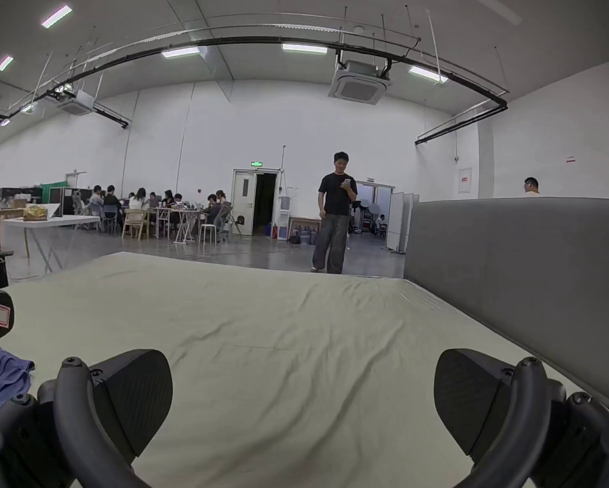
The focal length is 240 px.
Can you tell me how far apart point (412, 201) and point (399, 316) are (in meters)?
6.52

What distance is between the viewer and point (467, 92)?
5353mm

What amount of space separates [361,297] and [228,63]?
7.89 meters

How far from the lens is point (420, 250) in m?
1.29

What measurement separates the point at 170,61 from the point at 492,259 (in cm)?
852.7

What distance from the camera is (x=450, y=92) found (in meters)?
5.78

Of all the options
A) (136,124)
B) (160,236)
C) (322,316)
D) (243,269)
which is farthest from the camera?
(136,124)

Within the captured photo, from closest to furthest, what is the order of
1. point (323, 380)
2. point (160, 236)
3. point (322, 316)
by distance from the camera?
point (323, 380), point (322, 316), point (160, 236)

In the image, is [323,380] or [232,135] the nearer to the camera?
[323,380]

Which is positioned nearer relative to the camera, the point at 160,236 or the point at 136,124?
the point at 160,236

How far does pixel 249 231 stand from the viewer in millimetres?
7443

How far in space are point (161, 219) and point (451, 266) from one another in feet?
19.27

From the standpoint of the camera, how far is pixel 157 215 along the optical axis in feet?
16.22

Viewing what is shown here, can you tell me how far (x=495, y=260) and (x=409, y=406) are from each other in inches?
26.12

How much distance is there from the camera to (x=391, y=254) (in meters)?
6.39

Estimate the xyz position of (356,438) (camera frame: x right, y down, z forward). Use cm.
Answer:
(8.6, 32.1, 29.7)

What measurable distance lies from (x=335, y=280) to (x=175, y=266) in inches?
35.35

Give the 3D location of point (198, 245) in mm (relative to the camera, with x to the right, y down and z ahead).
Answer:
(-2356, 30, 4905)

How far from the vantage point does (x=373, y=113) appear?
7.18 metres

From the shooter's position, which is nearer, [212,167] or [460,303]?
[460,303]

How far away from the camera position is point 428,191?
7698mm

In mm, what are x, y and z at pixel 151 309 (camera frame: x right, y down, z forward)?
(-502, 217, 652)

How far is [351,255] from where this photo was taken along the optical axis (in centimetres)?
579.7
